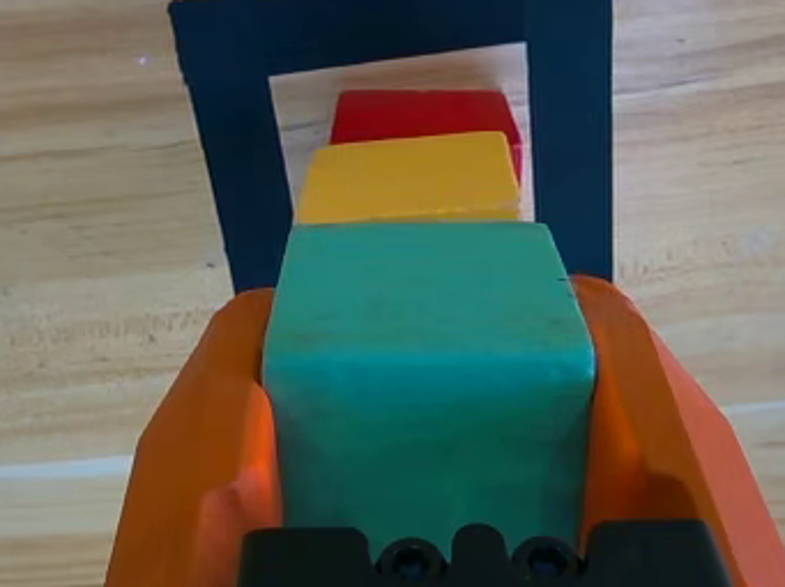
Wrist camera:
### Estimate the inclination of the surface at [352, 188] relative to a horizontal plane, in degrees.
85

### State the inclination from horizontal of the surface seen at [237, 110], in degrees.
0

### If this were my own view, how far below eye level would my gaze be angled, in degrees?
62

